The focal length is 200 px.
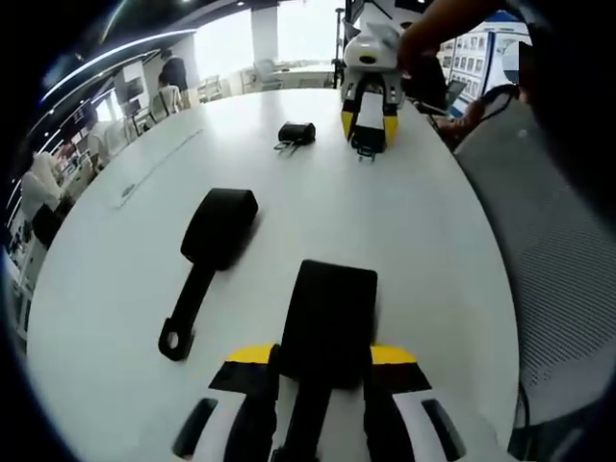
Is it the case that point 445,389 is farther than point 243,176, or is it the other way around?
point 243,176

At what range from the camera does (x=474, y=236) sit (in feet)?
0.567

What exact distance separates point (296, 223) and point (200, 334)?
0.124 metres

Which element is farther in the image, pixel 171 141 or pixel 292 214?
pixel 171 141

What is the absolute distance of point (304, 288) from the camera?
0.355ft

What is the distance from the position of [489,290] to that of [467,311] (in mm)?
40

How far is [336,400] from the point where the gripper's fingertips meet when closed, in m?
0.041

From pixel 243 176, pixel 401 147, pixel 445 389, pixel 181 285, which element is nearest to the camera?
pixel 445 389

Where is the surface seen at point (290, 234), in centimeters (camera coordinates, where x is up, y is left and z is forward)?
(1.1, 2.4, 17.5)

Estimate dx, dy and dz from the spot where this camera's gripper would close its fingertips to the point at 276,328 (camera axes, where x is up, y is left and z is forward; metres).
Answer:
(0.003, 0.031, 0.012)

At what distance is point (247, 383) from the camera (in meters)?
0.066

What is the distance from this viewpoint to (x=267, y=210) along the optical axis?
193 millimetres

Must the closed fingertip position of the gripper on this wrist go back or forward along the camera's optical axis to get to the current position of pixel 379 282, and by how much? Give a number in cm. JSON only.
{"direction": "forward", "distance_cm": 3.1}

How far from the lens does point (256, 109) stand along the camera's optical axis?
0.432 metres

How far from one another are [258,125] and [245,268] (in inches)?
12.84

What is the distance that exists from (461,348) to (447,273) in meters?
0.066

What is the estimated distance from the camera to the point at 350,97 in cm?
25.5

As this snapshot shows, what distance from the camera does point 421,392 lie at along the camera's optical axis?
5.6cm

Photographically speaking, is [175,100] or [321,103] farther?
[175,100]

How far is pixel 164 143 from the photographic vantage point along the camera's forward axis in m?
0.368

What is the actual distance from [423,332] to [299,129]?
11.61 inches

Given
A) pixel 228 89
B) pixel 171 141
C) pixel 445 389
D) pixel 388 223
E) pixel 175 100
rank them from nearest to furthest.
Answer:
pixel 445 389, pixel 388 223, pixel 171 141, pixel 175 100, pixel 228 89

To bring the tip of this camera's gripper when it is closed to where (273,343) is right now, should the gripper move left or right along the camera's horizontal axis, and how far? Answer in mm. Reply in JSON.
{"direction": "left", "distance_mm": 33}

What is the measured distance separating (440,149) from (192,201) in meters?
0.400

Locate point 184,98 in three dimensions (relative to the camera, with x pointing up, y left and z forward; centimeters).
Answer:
(225.4, 203.5, 197.0)

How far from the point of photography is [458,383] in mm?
95

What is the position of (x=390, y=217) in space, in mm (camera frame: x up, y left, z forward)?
(29, -70, 186)
